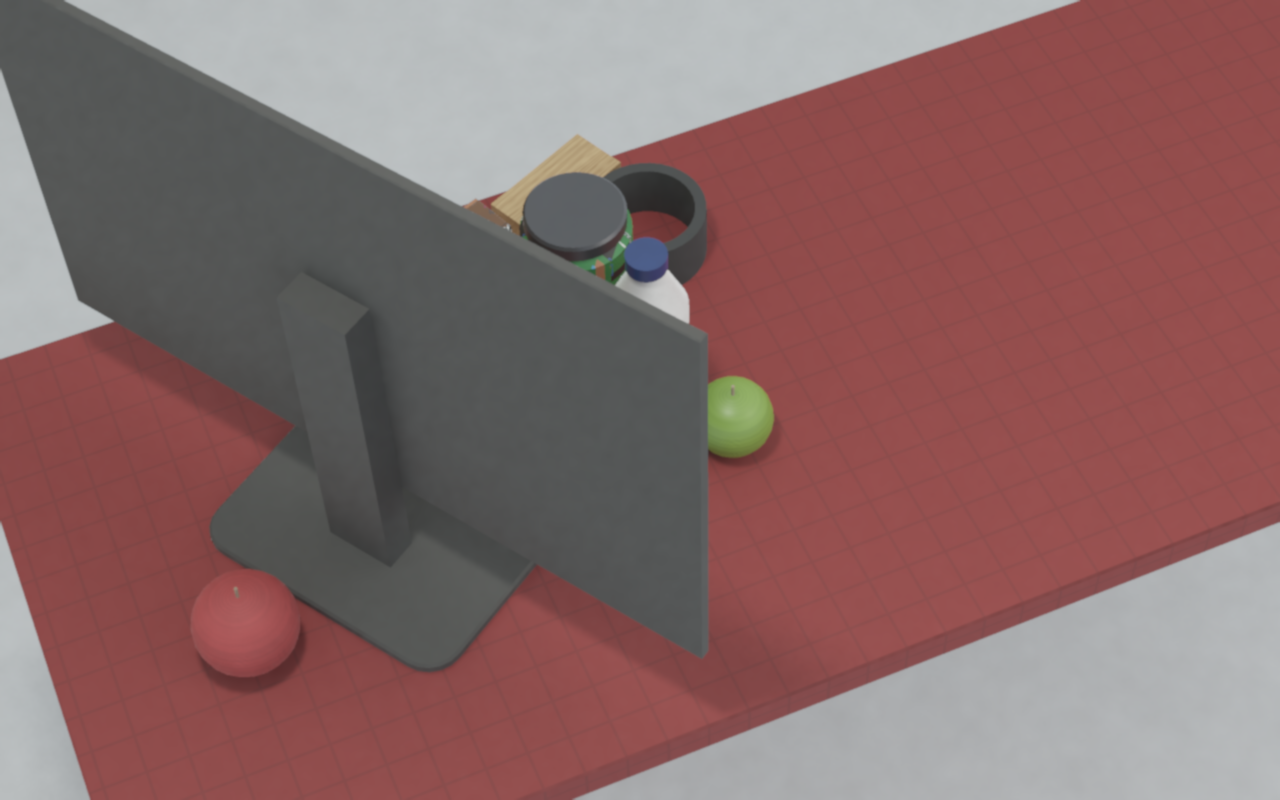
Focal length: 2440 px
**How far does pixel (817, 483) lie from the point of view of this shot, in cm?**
179cm

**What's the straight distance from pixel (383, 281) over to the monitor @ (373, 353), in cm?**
8cm

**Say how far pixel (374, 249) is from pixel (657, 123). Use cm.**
155cm

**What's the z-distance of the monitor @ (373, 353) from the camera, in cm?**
157cm

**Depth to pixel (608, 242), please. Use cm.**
175cm

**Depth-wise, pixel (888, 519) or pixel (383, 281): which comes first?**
pixel (383, 281)

